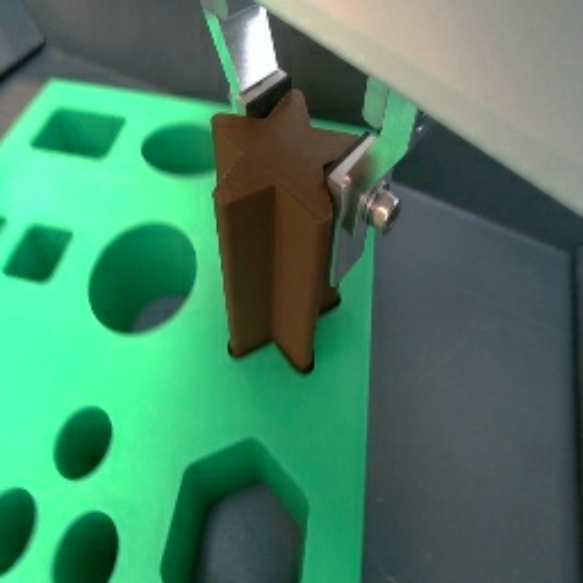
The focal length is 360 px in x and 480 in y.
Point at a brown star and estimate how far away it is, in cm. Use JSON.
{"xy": [272, 196], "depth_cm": 11.7}
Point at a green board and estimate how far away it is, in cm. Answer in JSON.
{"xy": [117, 438], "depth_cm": 13.9}
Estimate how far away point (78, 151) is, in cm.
25.2
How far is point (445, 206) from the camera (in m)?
0.268
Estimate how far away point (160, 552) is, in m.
0.120
